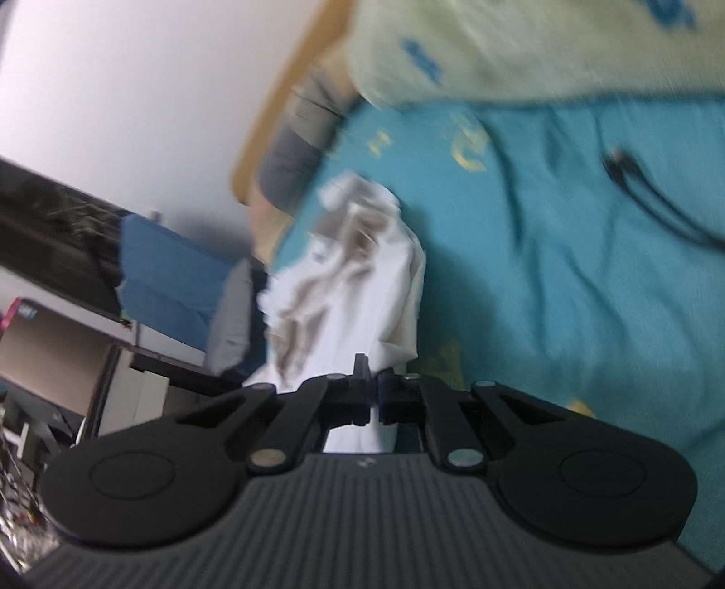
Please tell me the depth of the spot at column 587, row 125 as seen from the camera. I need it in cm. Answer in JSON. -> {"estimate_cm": 18.9}
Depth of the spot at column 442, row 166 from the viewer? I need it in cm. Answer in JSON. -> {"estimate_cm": 31.5}
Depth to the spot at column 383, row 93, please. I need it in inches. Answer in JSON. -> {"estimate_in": 14.5}
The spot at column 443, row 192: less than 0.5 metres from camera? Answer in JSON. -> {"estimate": true}
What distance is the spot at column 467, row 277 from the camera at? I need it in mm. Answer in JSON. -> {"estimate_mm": 227}
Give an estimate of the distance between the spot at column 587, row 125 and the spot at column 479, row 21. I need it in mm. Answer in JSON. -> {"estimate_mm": 114}
